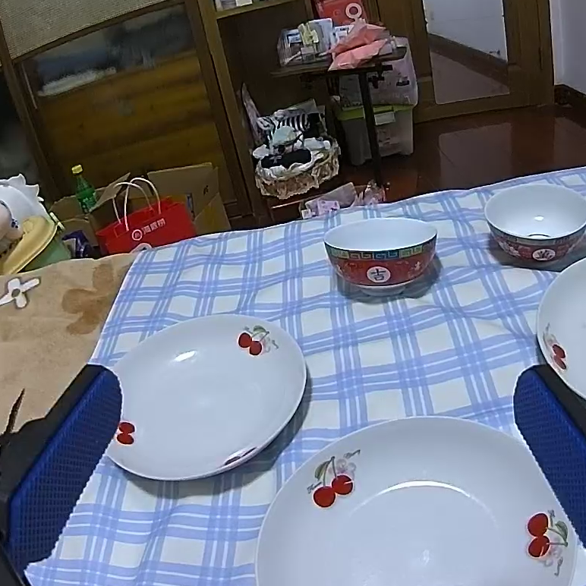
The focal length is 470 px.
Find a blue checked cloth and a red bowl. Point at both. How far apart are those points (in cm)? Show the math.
Blue checked cloth: at (401, 355), depth ≈ 37.9 cm
Red bowl: at (380, 256), depth ≈ 41.0 cm
Difference across the image ≈ 8.3 cm
Depth difference = 41.0 − 37.9 = 3.1 cm
Total distance = √(difference across the image² + depth difference²) = √(8.3² + 3.1²) = 8.9 cm
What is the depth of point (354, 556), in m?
0.240
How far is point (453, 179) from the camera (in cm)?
160.9
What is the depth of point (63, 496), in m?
0.071
